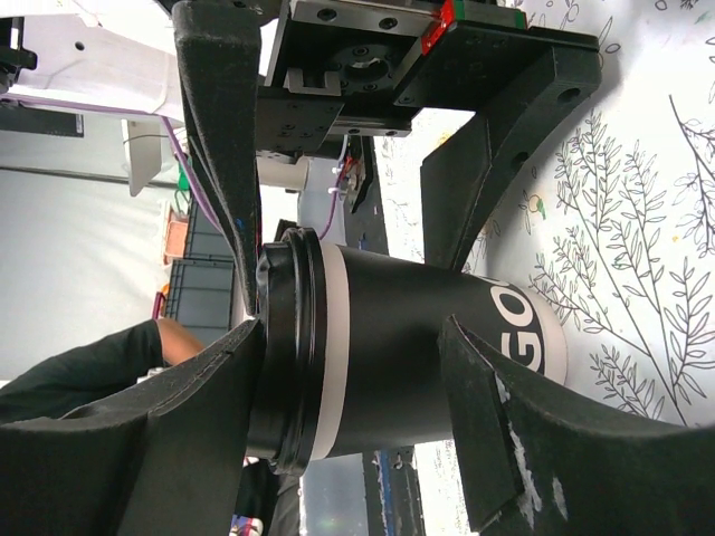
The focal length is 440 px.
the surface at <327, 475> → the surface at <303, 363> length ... 51 cm.
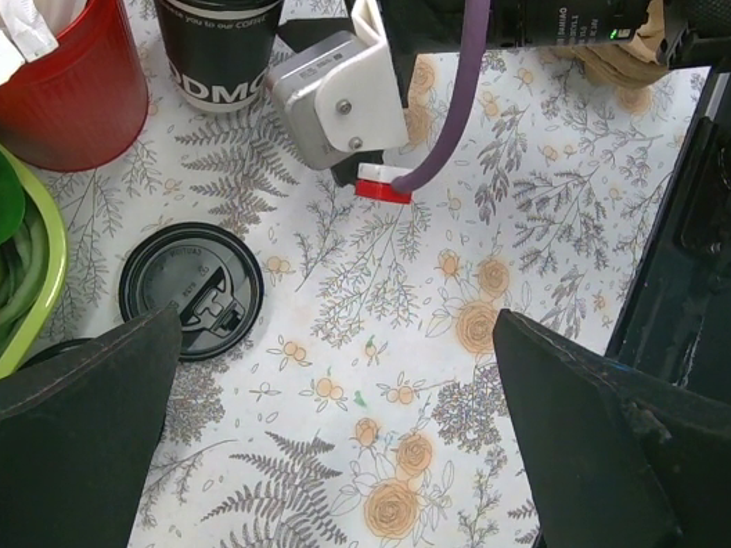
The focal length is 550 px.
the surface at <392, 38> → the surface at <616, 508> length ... 22 cm.
